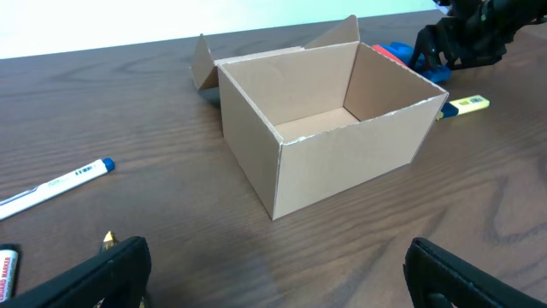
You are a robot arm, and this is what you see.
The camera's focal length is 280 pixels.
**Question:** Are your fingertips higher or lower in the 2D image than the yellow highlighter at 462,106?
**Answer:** lower

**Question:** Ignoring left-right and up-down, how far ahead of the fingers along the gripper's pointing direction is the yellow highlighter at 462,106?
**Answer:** 334 mm

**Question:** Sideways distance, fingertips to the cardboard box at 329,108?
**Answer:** 79 mm to the right

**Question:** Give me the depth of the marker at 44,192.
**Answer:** 262 mm

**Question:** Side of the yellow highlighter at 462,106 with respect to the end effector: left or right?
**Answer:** right

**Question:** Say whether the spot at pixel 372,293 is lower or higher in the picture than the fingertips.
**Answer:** lower

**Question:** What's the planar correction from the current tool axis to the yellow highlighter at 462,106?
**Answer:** 283 mm to the right, then 45 mm down

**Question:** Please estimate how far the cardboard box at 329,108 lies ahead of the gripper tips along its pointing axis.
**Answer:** 324 mm

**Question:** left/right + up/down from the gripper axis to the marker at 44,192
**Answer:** 219 mm to the left, then 75 mm down

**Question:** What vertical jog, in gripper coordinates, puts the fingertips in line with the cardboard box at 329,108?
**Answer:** 46 mm down

